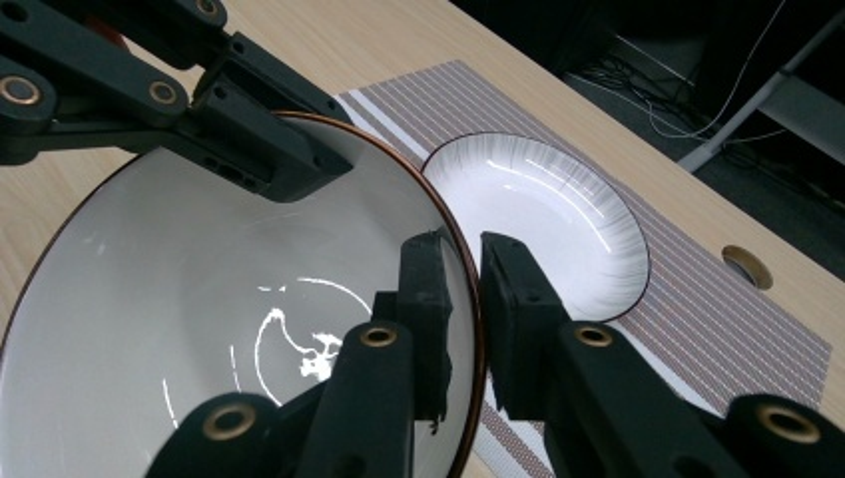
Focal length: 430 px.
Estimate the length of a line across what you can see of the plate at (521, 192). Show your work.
Physical size ≈ 18.1 cm
Opposite edges: (428, 158), (646, 278)
Size in the image = √((646 − 428)² + (278 − 158)²) = 249 px
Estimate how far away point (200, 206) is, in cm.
12.4
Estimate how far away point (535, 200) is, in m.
0.37
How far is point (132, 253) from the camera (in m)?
0.12
